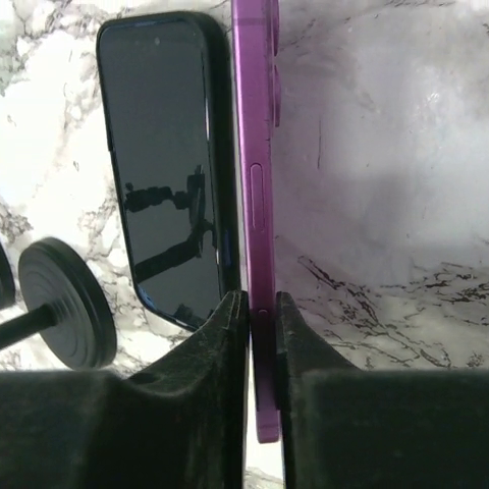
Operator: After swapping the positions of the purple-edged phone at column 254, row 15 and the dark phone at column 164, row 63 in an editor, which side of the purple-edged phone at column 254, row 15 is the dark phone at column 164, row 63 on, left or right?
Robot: right
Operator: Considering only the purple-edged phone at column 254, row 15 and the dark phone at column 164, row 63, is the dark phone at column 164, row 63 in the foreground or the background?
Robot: the background
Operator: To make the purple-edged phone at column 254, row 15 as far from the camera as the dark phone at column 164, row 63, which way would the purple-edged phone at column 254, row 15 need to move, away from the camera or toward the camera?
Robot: away from the camera
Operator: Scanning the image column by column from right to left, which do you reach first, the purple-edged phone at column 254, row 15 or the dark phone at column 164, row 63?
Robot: the purple-edged phone
